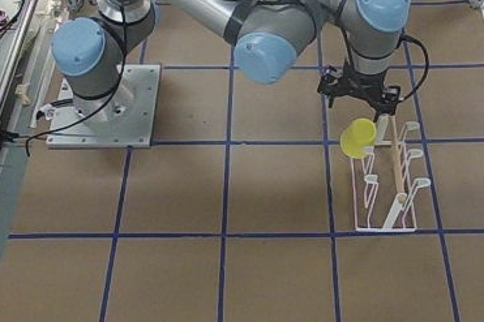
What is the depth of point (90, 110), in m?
1.149
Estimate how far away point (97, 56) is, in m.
1.031
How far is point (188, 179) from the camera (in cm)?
113.7
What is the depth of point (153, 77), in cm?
126.9
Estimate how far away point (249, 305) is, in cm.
98.7
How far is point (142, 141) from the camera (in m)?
1.178
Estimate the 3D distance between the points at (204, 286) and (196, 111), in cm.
45.2
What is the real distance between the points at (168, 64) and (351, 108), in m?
0.506
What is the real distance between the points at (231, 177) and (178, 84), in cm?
32.2
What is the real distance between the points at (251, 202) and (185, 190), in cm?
15.5
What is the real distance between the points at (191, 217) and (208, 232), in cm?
5.6
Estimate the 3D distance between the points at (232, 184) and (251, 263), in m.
0.196
